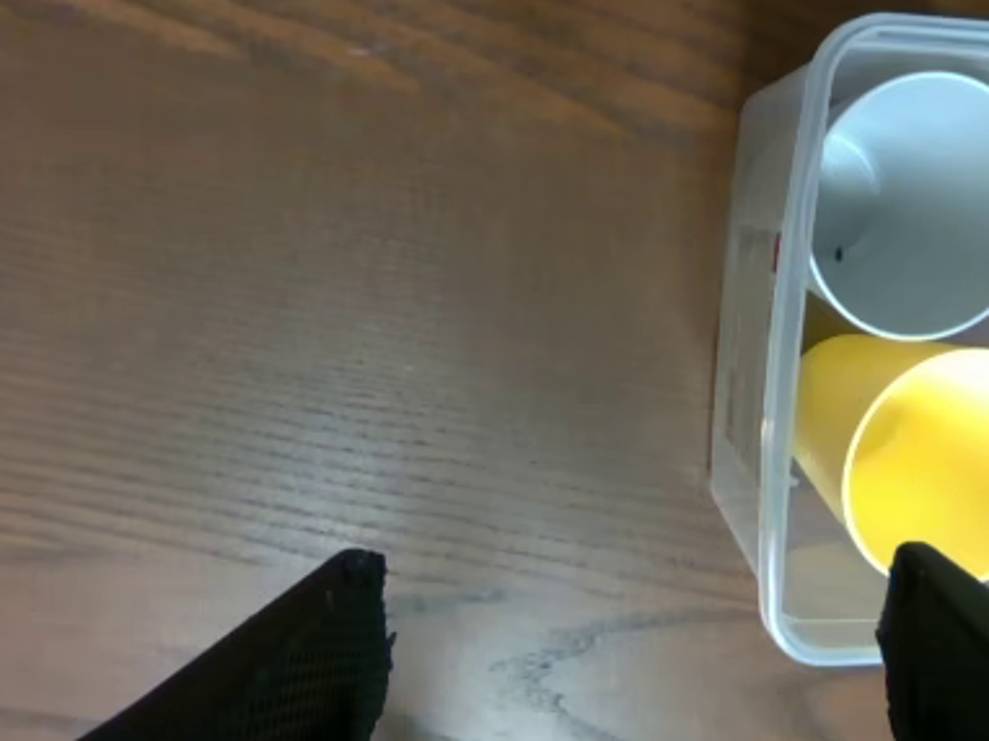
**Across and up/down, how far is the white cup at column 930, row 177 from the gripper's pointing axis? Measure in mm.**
108 mm right, 21 mm down

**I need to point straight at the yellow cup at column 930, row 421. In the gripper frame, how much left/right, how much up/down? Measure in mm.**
114 mm right, 105 mm down

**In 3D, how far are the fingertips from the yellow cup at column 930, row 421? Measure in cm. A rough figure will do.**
~24 cm

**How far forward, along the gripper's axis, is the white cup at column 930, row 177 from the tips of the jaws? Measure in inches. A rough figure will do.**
~8 in

